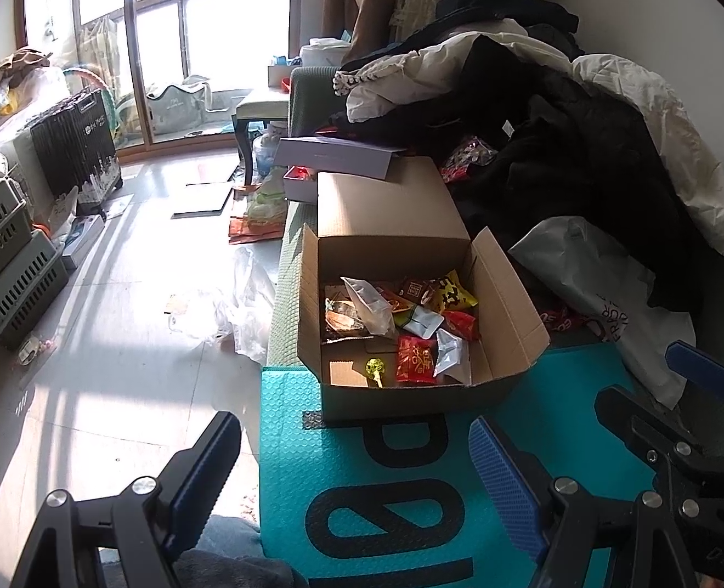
[INFO] depth of the spot at pixel 387,343 (centimetres): 44.7
[INFO] the spot at pixel 495,173 z-depth (centimetres): 48.9
[INFO] the spot at pixel 101,290 or the snacks located at 416,357 in front: snacks located at 416,357
[INFO] estimated 3D distance, the spot at pixel 344,208 to the cardboard box located at 396,305 (centimetres): 16.9
[INFO] teal mailer position in the image: 408,503
